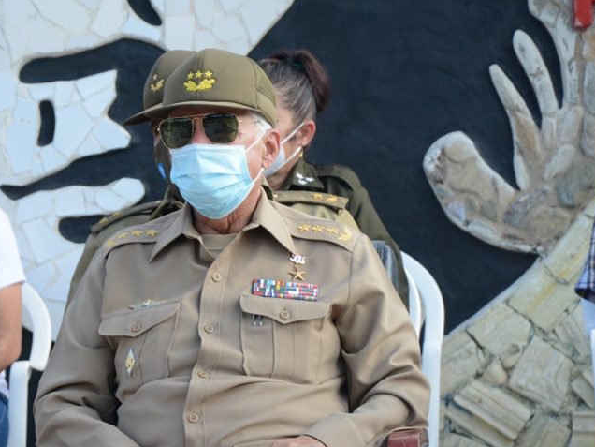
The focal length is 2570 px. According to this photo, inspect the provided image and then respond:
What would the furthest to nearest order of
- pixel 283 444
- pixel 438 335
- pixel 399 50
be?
pixel 399 50 > pixel 438 335 > pixel 283 444

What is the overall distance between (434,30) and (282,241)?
328 centimetres

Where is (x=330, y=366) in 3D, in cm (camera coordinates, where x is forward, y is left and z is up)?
(616, -8, -34)

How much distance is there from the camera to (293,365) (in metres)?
6.02

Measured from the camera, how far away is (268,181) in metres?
8.07

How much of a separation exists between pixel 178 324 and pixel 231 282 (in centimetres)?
18

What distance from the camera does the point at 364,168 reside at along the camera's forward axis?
946 centimetres

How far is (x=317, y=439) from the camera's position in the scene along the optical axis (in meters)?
5.73

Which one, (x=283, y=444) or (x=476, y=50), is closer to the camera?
(x=283, y=444)

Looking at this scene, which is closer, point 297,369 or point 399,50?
point 297,369

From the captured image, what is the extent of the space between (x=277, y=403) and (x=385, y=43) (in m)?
3.71

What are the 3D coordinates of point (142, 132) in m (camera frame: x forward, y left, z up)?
(9.61, 0.58, 0.34)

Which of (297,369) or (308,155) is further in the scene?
(308,155)

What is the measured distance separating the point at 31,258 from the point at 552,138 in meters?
1.99

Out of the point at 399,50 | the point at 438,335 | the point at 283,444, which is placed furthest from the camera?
the point at 399,50

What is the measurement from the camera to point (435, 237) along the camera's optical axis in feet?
30.8

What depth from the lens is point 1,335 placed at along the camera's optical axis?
8.26m

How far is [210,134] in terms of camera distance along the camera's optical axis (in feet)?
20.4

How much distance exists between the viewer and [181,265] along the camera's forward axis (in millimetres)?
6318

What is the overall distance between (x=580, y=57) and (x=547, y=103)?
202 mm

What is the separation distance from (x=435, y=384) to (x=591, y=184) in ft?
5.45

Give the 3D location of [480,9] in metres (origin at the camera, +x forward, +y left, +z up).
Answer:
(9.32, -0.66, 0.77)

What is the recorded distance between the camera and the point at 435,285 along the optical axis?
8.31 metres
